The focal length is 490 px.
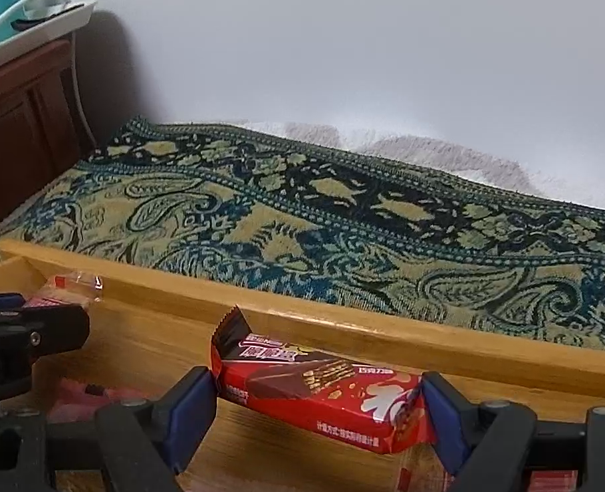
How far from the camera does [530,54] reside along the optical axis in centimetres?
31.5

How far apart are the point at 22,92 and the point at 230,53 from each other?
0.190m

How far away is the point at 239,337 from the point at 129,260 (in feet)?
0.430

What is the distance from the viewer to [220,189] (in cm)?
33.2

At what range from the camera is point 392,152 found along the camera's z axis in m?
0.379

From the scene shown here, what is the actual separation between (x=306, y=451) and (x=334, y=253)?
0.405 ft

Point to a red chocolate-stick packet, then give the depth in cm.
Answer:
(323,397), 12.9 cm

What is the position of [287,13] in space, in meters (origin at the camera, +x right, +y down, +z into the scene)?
(-0.013, -0.191, 0.377)

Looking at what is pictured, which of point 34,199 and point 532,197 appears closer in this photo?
point 532,197

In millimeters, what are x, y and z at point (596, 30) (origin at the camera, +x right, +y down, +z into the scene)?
(205, -154, 281)

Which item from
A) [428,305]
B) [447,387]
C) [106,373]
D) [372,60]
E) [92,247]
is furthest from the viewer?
[372,60]

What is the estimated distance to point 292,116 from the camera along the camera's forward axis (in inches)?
17.03

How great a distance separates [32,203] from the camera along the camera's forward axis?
1.226 ft

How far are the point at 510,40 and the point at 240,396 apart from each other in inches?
12.28

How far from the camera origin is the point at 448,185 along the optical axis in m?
0.331

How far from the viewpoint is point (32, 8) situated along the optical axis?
429mm

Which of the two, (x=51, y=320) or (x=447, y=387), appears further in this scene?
(x=51, y=320)

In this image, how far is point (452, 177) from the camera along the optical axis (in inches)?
13.50
